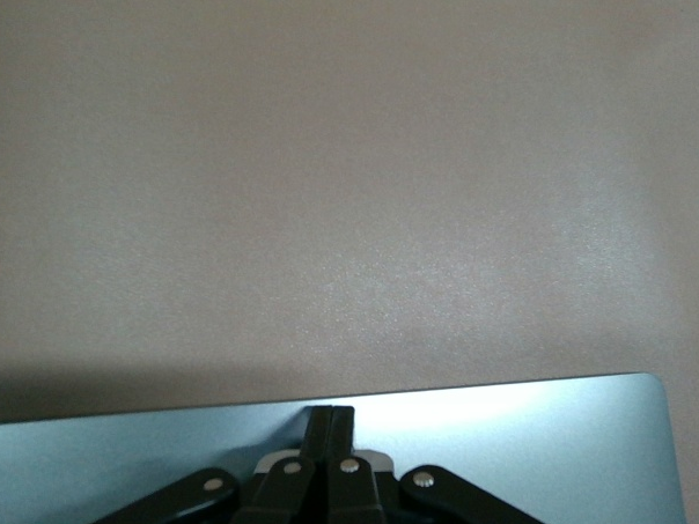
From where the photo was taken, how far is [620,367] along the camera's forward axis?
19.9 cm

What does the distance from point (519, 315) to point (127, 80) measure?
19.0 centimetres

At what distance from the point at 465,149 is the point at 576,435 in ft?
0.44

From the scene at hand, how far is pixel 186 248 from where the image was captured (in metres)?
0.17

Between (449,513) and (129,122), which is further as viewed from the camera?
(129,122)

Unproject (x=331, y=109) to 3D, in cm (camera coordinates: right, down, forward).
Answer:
(-0.8, -6.6, 19.5)

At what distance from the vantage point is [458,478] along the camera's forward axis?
0.11m

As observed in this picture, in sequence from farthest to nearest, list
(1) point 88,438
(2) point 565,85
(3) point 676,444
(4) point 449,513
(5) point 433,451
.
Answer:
(2) point 565,85
(3) point 676,444
(5) point 433,451
(1) point 88,438
(4) point 449,513

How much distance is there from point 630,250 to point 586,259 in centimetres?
2.6

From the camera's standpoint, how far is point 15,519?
0.14 meters

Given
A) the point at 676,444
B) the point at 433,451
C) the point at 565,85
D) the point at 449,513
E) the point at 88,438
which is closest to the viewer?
the point at 449,513

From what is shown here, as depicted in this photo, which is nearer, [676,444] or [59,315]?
[59,315]

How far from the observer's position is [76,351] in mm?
159

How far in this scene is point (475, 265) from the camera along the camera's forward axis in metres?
0.20

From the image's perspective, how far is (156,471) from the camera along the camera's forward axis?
15.2 cm

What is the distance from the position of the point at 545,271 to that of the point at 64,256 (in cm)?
19.6

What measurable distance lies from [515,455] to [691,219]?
0.15 meters

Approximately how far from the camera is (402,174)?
0.643 feet

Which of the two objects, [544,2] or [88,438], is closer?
[88,438]

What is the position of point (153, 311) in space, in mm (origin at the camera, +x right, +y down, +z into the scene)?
(-72, 18, 167)

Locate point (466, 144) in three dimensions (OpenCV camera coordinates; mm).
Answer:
(54, -54, 205)

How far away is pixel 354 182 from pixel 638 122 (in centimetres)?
15.6

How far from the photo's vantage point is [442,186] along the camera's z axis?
199 millimetres
